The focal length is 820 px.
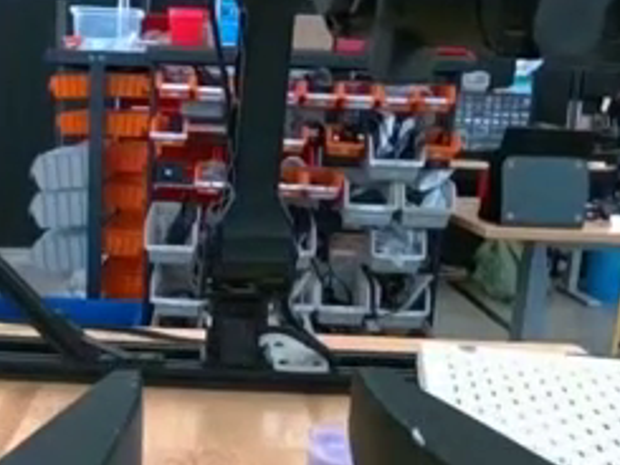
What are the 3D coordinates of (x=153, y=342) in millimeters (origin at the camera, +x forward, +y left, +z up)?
(793, 156, -108)

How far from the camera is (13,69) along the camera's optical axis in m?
3.704

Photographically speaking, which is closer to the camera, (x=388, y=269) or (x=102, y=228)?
(x=388, y=269)

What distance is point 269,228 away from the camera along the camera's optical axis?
71.0cm

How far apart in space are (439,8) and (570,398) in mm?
175

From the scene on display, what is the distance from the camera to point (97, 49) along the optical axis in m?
2.574

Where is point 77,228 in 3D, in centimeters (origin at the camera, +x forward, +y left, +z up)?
(276.7, 81.1, 1.4)

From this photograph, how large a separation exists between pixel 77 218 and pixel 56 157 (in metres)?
0.220

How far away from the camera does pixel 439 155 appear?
2433 millimetres

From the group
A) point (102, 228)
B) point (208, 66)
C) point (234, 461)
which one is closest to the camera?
point (234, 461)

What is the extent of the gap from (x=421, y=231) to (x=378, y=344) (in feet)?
5.173

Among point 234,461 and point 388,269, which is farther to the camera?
point 388,269

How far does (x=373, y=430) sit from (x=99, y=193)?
2.655 meters

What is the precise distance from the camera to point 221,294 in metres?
0.736

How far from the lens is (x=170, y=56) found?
244.4 cm

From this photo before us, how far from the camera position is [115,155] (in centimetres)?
266.0

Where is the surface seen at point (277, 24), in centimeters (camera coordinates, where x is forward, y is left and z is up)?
(65.2, 2.8, 16.3)

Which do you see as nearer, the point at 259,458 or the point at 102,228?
the point at 259,458

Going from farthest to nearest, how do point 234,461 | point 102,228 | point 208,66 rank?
point 102,228, point 208,66, point 234,461

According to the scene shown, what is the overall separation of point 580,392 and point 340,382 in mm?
380

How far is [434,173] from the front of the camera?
242.0 cm

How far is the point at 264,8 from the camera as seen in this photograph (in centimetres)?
64.4

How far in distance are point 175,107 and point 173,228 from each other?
14.32 inches
